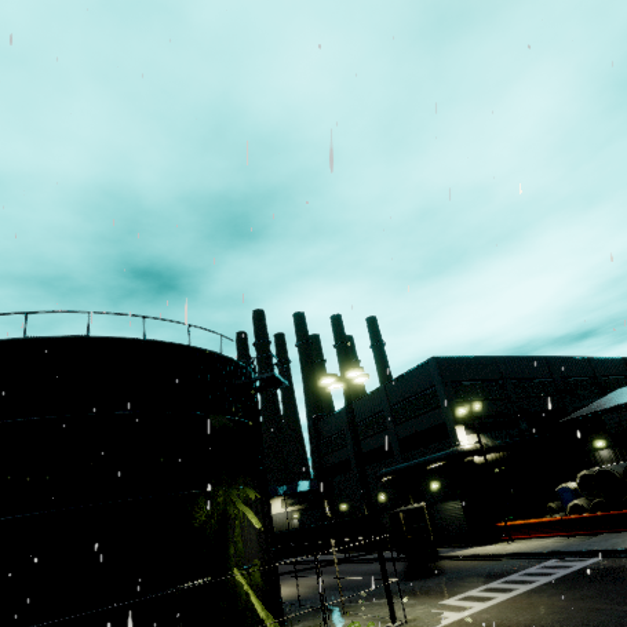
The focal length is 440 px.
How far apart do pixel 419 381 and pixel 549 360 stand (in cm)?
1638

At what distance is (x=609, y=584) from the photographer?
53.5 ft

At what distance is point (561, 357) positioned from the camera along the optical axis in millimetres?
47492

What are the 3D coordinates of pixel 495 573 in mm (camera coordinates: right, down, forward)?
(9564, 13695, 22585)

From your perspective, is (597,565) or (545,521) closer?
(597,565)

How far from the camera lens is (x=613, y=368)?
5142cm

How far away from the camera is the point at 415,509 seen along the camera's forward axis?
2705cm

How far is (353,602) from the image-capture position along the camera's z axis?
75.6 feet

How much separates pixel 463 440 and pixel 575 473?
45.4 feet

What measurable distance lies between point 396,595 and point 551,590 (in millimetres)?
8169

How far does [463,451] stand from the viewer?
33.9 metres

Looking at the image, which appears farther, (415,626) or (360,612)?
(360,612)

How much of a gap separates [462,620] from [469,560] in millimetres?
13973

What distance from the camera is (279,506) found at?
242ft

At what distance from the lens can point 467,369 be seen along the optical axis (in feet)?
131

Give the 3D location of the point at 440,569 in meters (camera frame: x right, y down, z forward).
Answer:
(7.99, 16.12, 27.19)

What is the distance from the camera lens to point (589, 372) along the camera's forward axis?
159 ft

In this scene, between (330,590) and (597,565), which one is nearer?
(597,565)

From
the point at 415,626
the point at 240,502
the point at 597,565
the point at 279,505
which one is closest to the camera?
the point at 415,626

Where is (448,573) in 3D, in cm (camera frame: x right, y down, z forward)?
(792, 1525, 2529)

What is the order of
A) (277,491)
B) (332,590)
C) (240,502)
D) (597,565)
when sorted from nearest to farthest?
(240,502), (597,565), (332,590), (277,491)

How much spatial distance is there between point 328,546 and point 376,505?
6627 millimetres

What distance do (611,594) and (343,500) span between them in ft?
124
